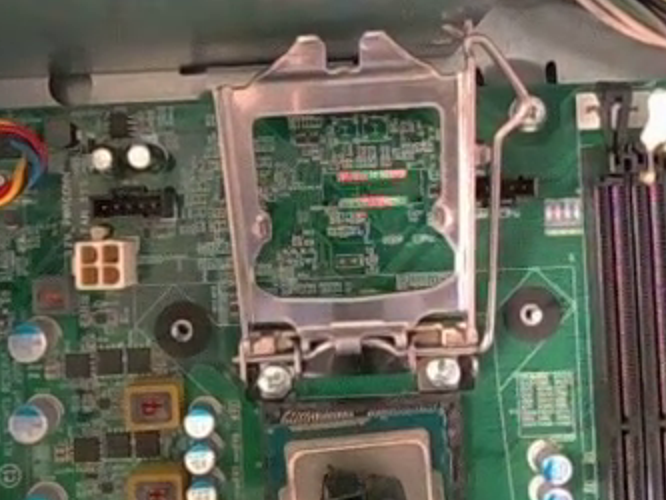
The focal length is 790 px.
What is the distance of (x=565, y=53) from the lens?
182mm

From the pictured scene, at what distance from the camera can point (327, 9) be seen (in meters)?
0.135

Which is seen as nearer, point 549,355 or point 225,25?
point 225,25

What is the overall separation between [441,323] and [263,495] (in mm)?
53

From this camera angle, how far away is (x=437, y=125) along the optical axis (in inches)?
6.81

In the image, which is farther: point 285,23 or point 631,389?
point 631,389

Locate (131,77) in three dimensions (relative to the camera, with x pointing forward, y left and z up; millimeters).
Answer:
(180, 47, 40)

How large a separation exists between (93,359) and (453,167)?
88 millimetres

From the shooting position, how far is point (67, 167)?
0.172 metres

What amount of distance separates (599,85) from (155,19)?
0.307ft

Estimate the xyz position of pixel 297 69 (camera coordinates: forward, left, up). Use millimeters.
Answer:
(143, 7, 33)

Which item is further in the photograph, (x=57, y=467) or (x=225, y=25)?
(x=57, y=467)

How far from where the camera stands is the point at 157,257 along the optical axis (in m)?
0.173

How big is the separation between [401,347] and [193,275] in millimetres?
47

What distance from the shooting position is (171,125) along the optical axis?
0.172 m

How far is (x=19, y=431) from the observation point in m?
0.165

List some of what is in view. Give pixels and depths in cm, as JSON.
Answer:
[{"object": "square socket", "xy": [361, 457], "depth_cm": 16.8}]

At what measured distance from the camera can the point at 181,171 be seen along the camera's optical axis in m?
0.172
